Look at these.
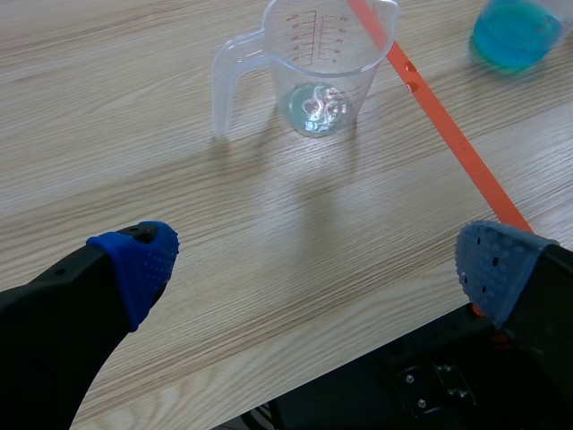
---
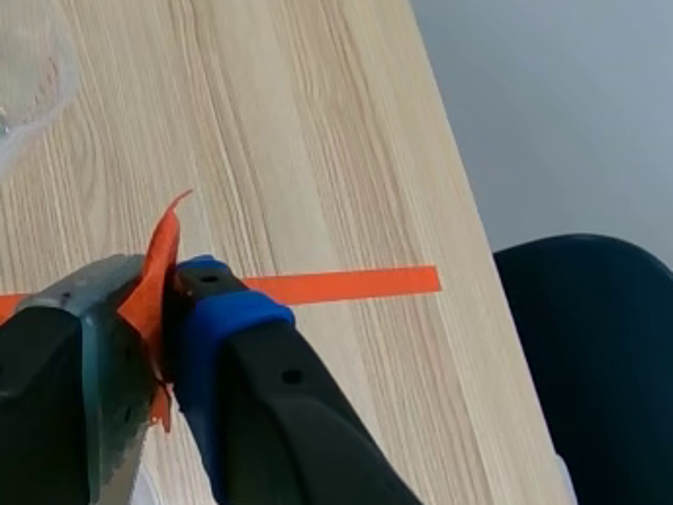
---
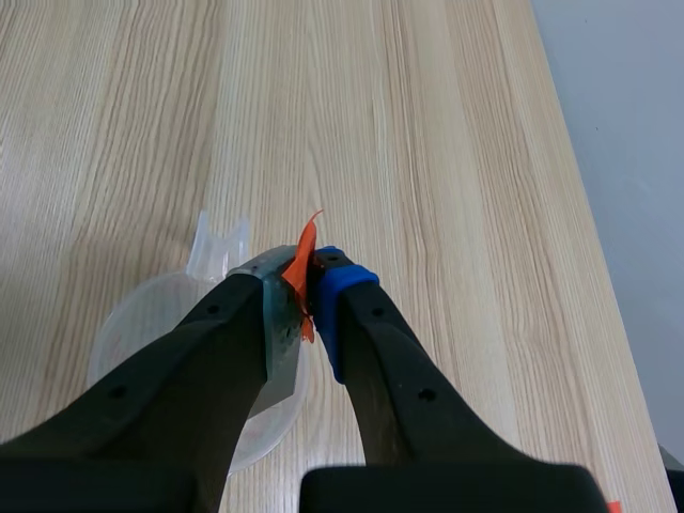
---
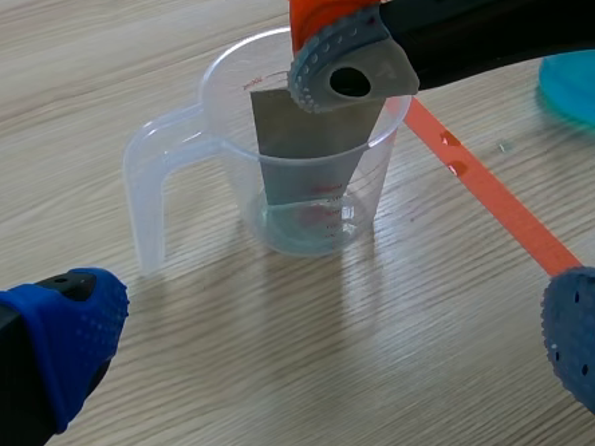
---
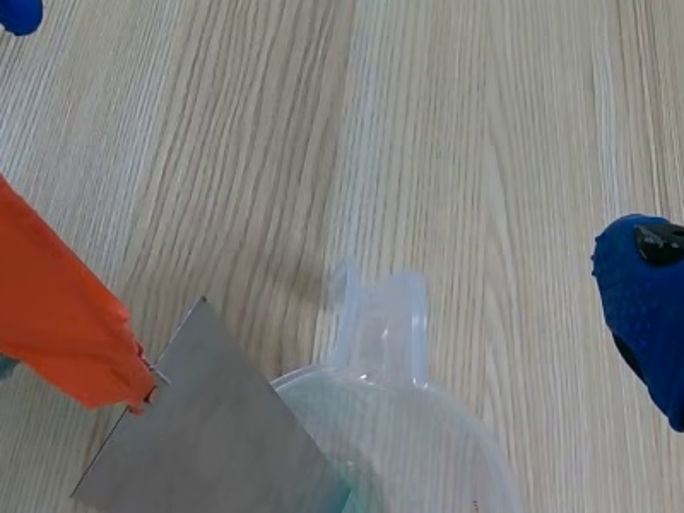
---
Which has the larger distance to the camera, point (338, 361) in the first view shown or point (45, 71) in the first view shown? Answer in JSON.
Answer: {"estimate": "point (45, 71) in the first view shown"}
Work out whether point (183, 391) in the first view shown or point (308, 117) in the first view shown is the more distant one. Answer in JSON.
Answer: {"estimate": "point (308, 117) in the first view shown"}
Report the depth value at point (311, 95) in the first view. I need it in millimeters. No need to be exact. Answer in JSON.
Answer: {"estimate_mm": 252}
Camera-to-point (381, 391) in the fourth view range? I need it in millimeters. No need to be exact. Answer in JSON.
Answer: {"estimate_mm": 239}
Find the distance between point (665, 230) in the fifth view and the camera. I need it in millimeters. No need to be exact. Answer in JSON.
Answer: {"estimate_mm": 95}
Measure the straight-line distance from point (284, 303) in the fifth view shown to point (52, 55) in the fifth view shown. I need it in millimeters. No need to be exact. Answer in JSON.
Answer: {"estimate_mm": 155}
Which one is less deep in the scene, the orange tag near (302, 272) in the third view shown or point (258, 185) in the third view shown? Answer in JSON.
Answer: {"estimate": "orange tag near (302, 272) in the third view shown"}
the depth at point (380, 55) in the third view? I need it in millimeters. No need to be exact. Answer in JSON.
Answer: {"estimate_mm": 427}
